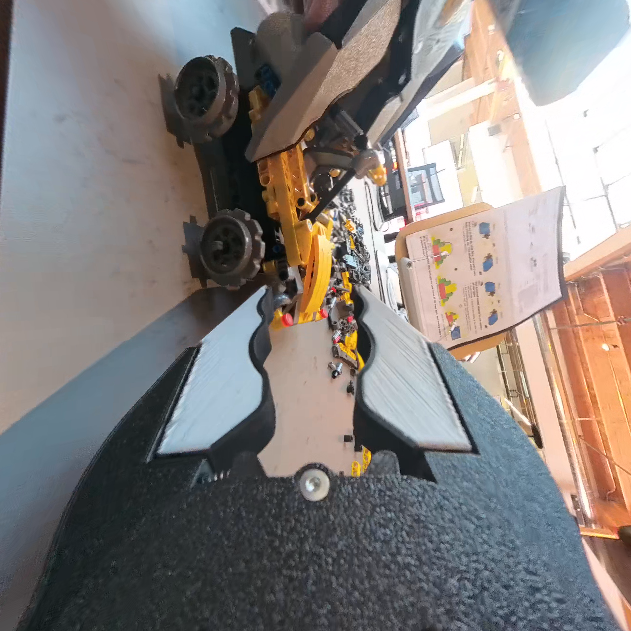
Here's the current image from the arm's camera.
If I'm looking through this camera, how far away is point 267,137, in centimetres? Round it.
The depth is 14 cm.
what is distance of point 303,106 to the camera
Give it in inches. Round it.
Estimated at 5 in.
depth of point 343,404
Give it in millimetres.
Point 343,404 sits about 316 mm away.
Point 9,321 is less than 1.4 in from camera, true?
No.
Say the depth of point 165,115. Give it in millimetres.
Somewhere near 148 mm.
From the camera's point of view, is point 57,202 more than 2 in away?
Yes.
